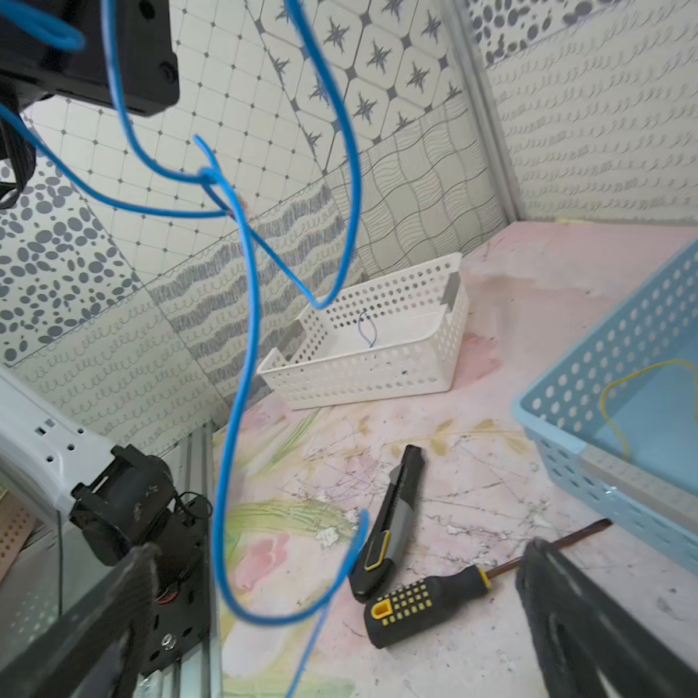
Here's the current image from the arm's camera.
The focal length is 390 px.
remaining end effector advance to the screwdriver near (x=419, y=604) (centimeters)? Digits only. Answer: 10.7
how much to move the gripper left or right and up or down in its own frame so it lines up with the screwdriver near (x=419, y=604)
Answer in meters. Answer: right 0.058 and down 0.190
